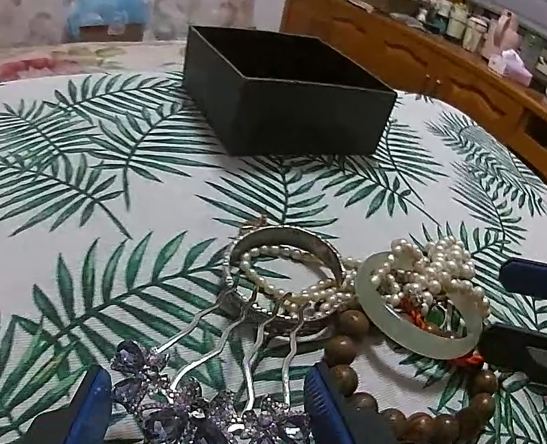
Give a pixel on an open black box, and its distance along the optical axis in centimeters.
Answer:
(285, 102), 26.7 centimeters

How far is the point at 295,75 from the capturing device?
0.393 m

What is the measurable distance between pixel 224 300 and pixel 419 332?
87 mm

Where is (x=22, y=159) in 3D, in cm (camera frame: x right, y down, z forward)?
(-15.4, -4.3, 22.9)

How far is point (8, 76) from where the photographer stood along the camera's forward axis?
96.2 cm

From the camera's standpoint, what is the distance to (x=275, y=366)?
16.5 cm

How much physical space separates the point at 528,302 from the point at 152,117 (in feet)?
0.980

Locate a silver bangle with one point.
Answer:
[281, 246]

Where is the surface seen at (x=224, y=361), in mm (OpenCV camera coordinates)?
(-19, 55, 160)

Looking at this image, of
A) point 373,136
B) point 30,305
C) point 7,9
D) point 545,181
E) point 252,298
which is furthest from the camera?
point 7,9

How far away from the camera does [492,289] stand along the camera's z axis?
0.803ft

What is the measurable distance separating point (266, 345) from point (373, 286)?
0.203 feet

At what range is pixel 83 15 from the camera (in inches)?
67.11

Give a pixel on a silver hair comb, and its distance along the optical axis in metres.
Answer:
(210, 427), 0.107 metres

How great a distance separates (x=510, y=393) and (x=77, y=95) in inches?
14.32

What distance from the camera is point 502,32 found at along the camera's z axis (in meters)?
1.403

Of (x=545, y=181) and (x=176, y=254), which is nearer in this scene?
(x=176, y=254)

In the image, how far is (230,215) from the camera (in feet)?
0.762

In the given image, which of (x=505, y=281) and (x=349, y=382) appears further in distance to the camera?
(x=505, y=281)

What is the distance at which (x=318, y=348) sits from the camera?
17.7 centimetres
